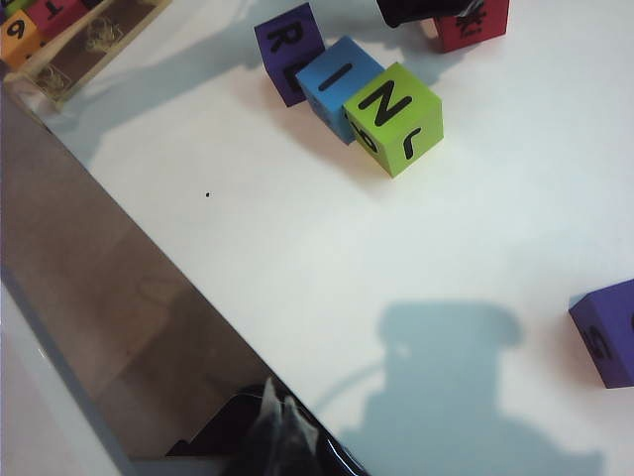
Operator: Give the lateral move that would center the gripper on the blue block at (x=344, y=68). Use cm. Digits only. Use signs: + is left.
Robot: -1.9
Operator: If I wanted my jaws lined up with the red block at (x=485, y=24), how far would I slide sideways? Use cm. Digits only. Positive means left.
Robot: -13.0
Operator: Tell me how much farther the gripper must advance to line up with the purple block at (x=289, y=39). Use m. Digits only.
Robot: 0.330
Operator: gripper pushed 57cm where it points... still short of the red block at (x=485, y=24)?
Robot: no
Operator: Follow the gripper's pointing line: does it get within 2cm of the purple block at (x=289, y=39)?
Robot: no
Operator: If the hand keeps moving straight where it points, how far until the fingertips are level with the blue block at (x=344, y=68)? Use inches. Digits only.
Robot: 11.6
